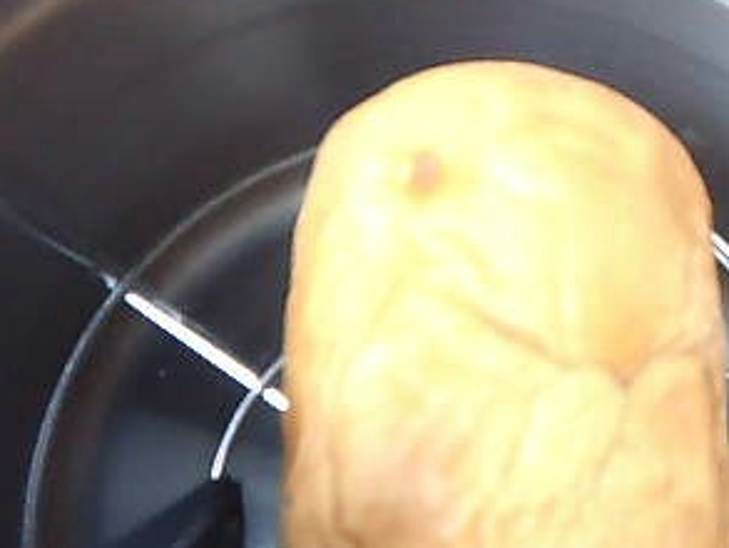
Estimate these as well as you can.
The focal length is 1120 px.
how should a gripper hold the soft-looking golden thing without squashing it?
gently, by its sides
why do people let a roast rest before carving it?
so it keeps its juices
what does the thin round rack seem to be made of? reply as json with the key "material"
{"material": "metal"}
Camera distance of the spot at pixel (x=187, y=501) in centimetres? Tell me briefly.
It's about 11.7 cm away.
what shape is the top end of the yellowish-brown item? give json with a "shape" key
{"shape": "rounded"}
